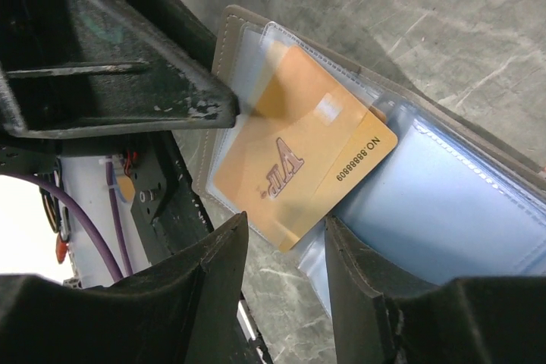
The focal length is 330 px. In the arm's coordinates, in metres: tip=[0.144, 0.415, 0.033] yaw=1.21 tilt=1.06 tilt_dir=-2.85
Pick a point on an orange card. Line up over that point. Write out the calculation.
Orange card: at (295, 152)
Where the gripper would land: (293, 220)
Offset right in the picture ≈ 0.009 m
Offset up in the picture ≈ 0.031 m
Picture right, in the arm's axes = (cos(yaw), sin(yaw)) = (cos(1.21), sin(1.21)) = (0.353, 0.936)
Picture up, in the arm's axes = (-sin(yaw), cos(yaw)) = (-0.936, 0.353)
Move = offset right × picture right + offset up × picture up = 0.009 × (0.353, 0.936) + 0.031 × (-0.936, 0.353) = (-0.026, 0.019) m
Target = tip + move = (0.144, 0.415) + (-0.026, 0.019) = (0.118, 0.434) m
Distance to move = √((-0.026)² + 0.019²) = 0.032 m
Lined up before moving (within 0.02 m)? 0.032 ≥ 0.02, so no
